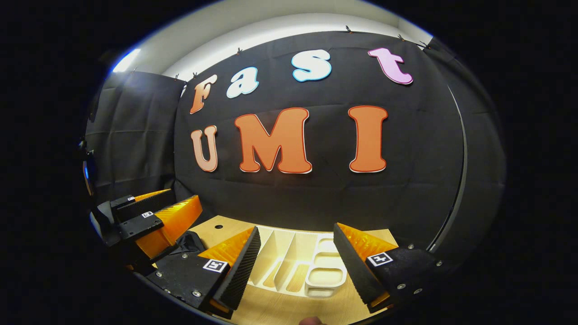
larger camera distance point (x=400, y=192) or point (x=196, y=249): Point (x=400, y=192)
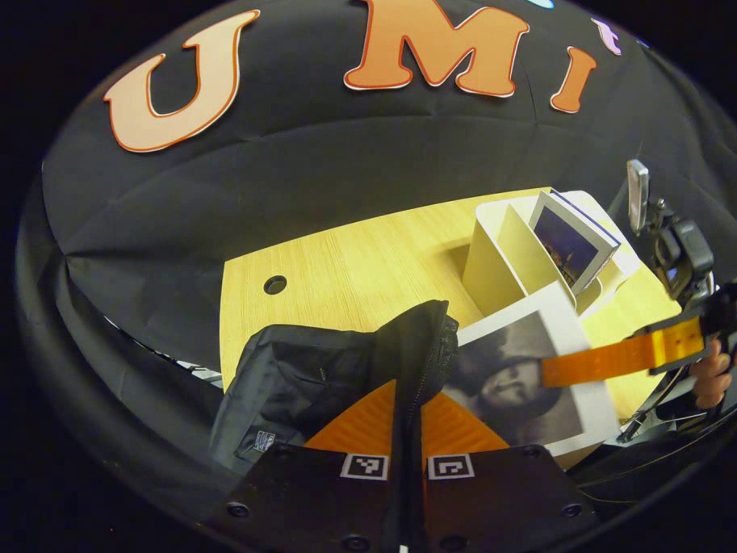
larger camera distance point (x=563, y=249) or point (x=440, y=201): Point (x=440, y=201)
